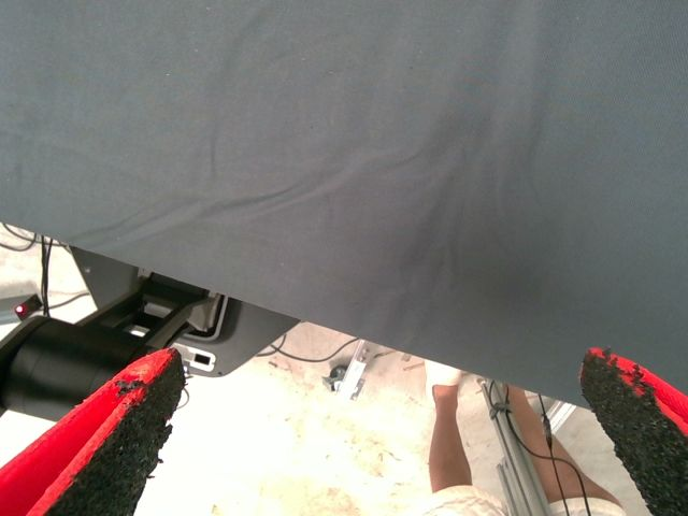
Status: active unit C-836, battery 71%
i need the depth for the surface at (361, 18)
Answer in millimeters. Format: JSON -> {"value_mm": 228}
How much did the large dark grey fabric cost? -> The photo can't show what the fabric cost, so I can't tell.
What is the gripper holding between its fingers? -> The gripper isn't holding anything; its fingers are apart with nothing between them.
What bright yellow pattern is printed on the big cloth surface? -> There is no yellow pattern on the cloth, which is plain dark grey.
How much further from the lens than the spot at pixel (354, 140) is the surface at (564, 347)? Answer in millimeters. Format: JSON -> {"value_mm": 49}
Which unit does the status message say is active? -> Unit C-836
